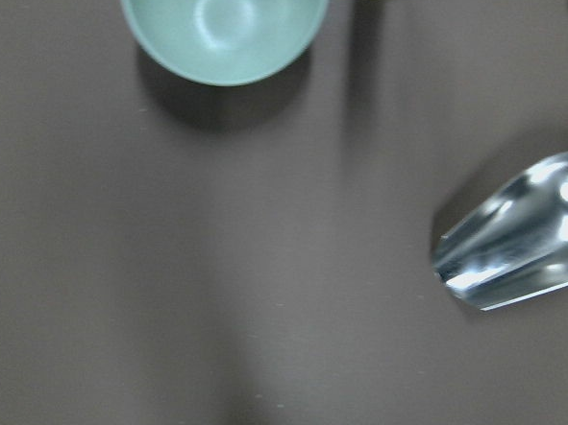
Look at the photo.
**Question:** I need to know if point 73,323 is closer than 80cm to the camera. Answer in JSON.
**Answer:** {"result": true}

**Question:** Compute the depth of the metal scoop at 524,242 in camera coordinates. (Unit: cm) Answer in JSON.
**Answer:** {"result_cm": 34.0}

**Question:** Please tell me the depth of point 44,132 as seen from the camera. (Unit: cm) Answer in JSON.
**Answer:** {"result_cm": 34.8}

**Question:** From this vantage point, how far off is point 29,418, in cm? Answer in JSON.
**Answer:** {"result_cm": 35.7}

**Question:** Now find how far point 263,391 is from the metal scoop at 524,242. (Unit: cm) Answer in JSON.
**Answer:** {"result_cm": 23.8}

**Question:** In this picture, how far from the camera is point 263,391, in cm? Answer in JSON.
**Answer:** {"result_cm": 36.2}

